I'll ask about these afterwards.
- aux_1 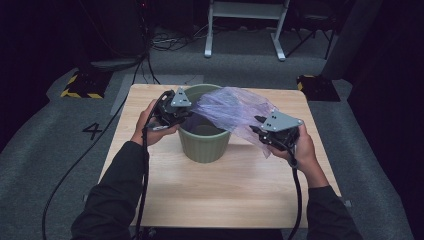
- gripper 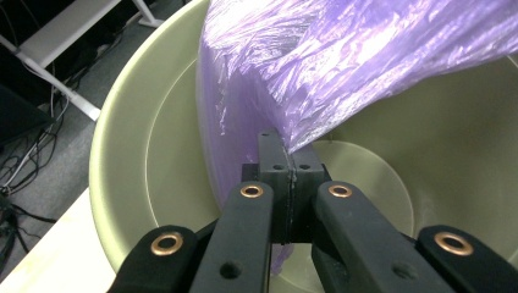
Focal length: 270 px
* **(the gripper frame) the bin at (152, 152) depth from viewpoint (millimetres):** 162
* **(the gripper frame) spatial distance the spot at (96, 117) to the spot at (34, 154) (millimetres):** 429
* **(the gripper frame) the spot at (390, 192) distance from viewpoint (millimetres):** 265
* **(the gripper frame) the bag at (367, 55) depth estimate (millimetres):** 101
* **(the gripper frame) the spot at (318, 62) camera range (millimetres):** 104
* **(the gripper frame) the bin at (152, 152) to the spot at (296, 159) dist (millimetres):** 107
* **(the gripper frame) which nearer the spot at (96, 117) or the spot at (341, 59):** spot at (341, 59)
